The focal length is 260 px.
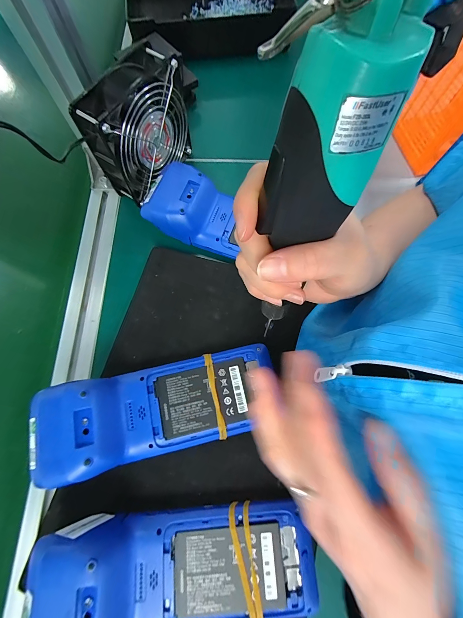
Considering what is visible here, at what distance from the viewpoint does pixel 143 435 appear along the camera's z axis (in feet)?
0.794

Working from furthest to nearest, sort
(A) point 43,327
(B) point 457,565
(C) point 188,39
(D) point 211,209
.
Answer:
(A) point 43,327, (C) point 188,39, (D) point 211,209, (B) point 457,565

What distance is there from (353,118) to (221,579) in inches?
12.53

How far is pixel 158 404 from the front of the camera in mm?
252

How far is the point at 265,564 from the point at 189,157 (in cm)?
46.6

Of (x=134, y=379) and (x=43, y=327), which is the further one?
(x=43, y=327)

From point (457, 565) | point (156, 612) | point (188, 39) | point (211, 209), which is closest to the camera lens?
point (457, 565)

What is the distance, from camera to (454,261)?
0.169 m

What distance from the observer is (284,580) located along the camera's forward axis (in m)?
0.218

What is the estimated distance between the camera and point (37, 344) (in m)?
0.739

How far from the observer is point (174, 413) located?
0.818 ft

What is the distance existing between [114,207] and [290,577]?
0.439 m

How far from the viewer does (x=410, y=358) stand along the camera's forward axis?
143 mm

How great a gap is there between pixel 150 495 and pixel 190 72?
1.749 ft

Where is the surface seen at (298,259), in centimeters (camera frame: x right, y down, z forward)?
(3.5, -2.6, 13.3)

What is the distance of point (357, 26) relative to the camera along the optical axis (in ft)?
0.245

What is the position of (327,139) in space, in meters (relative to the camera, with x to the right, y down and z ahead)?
(0.034, -0.060, 0.092)

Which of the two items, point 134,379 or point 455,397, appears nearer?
point 455,397

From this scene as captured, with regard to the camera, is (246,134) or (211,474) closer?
(211,474)

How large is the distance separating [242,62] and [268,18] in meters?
0.061

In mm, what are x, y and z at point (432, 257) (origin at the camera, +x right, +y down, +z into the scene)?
(139, -36, 178)

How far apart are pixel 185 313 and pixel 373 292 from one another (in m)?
0.193

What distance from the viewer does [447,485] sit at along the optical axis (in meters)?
0.119
